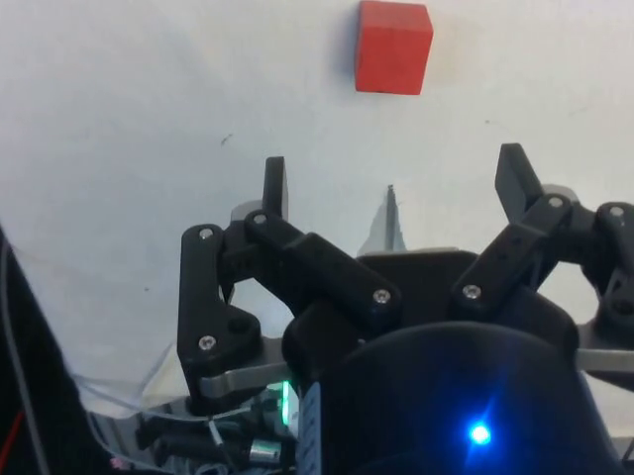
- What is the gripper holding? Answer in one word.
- Nothing
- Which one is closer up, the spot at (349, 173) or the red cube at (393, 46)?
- the red cube at (393, 46)
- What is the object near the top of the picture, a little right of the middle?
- It is a red block.
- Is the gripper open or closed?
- The gripper is open.
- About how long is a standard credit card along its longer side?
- About 8.5 centimetres
